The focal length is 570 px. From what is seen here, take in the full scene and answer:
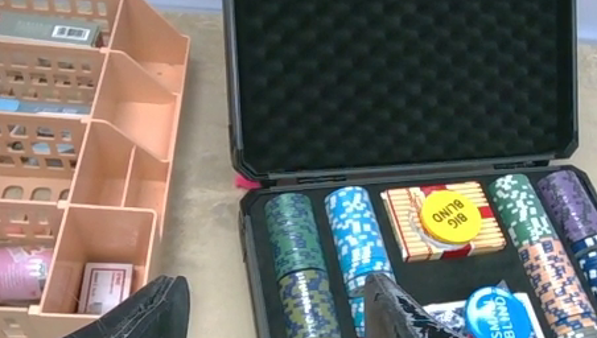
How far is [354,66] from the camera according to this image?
51.1 cm

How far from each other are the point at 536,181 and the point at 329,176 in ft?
0.654

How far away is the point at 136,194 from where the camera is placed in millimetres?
475

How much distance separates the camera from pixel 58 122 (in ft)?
1.481

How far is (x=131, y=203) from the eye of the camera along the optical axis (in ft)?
1.500

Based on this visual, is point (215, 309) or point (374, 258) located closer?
point (374, 258)

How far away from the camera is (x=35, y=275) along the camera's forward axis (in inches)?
16.20

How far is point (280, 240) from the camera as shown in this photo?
435mm

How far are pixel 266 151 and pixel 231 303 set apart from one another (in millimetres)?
131

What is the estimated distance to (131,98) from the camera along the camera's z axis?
21.10 inches

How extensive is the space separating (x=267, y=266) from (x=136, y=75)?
21.7cm

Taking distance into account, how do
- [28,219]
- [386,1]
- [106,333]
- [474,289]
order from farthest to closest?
[386,1]
[474,289]
[28,219]
[106,333]

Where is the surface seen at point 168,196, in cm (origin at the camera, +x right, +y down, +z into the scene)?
(-10.8, 2.3, 47.4)

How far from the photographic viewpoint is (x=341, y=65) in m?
0.508

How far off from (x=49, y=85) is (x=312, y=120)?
0.802 feet

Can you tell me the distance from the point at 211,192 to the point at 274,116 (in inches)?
3.76

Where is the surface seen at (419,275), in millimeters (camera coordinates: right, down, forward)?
(96, 84, 446)

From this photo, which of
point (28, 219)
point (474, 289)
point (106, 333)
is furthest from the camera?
point (474, 289)

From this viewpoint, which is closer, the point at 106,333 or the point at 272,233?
the point at 106,333

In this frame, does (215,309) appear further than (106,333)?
Yes

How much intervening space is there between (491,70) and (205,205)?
299 mm

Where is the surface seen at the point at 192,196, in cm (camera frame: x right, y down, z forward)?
(-9.7, 2.5, 52.2)

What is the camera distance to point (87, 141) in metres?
0.438
